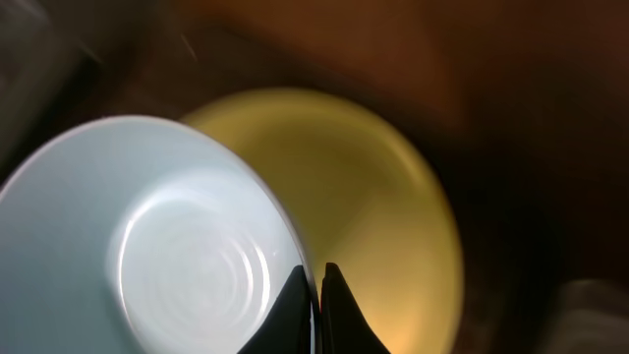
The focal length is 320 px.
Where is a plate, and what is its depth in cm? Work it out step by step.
Pixel: (393, 216)
Endpoints: (264, 89), (455, 332)
Size in the image = √((455 - 264)² + (332 - 89)²) = 309 px
Actual size ≈ 18.4 cm
Distance from the camera = focal length · actual size / size in the image = 320 · 18.4 / 309 = 19.1 cm
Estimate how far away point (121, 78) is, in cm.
21.6
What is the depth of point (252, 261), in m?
0.135
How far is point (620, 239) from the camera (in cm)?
18.6
